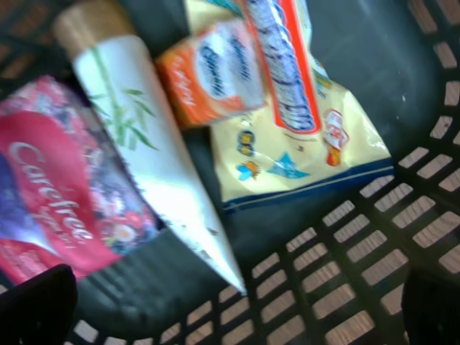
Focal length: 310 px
The vertical component of the small orange tissue packet's offset from the gripper axis, in the wrist image, is 0.046 meters up.
The yellow foil snack bag at (303, 147) lies roughly 0.147 meters from the fingertips.
The lateral shift required before the jaws line up with the small orange tissue packet is 0.016 meters left.
